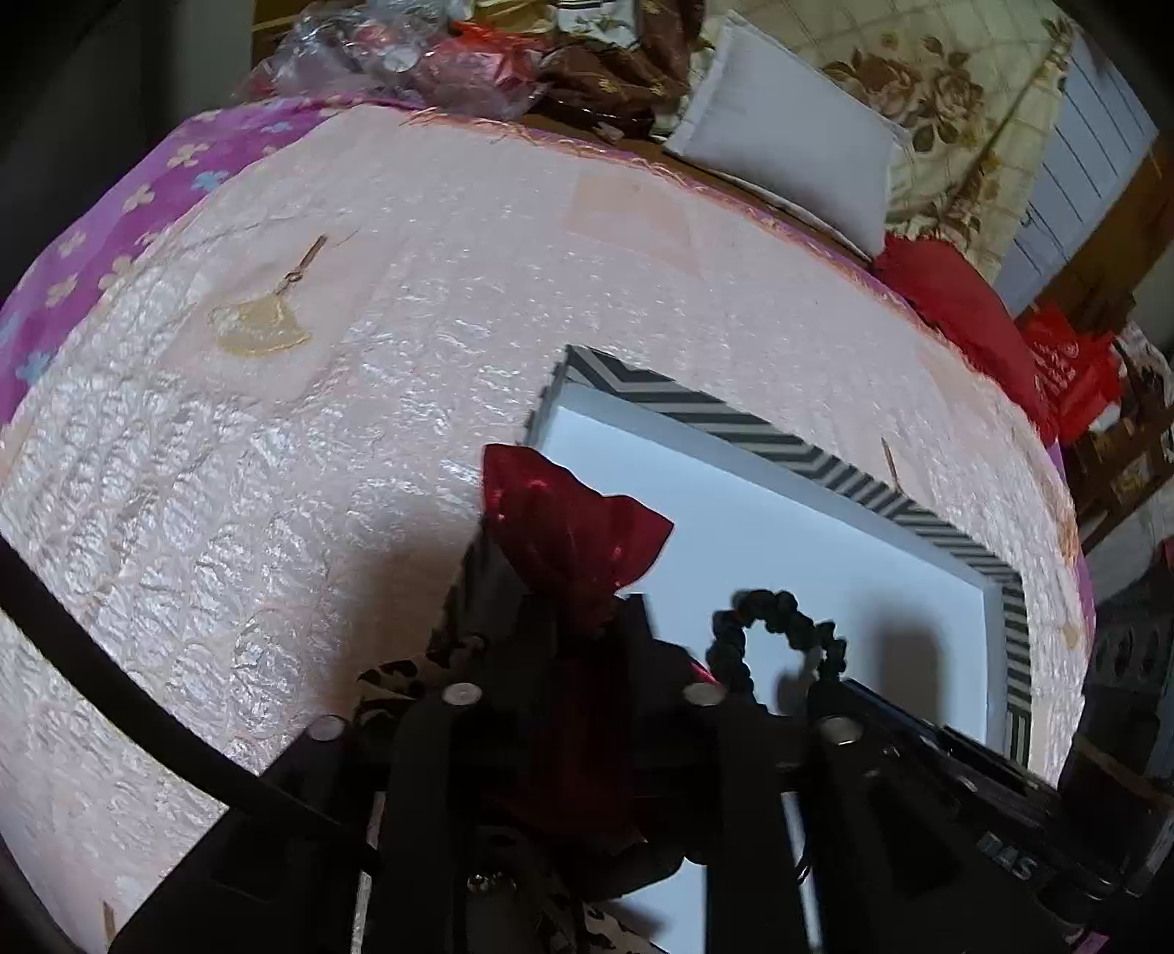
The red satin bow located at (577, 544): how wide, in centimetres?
3.1 cm.
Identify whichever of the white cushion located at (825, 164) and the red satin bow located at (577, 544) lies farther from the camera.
The white cushion.
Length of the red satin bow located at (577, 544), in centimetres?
4.8 cm.
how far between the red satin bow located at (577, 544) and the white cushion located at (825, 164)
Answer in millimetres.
760 mm.
